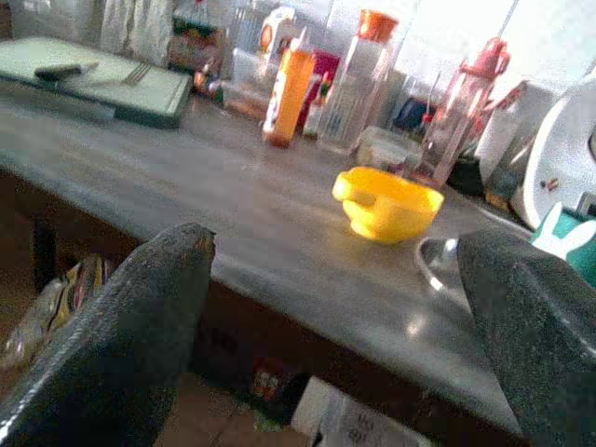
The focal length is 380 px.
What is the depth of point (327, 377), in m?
0.297
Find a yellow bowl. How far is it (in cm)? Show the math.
Pixel: (389, 209)
Edges: (333, 189), (429, 225)
Apparent span = √((429 − 333)² + (225 − 189)²) = 103 px
Actual span ≈ 10.5 cm
Distance from the camera = focal length × actual span ÷ apparent span = 380 × 10.5 ÷ 103 = 38.7 cm
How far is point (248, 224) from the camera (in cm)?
36.7
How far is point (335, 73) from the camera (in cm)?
70.3
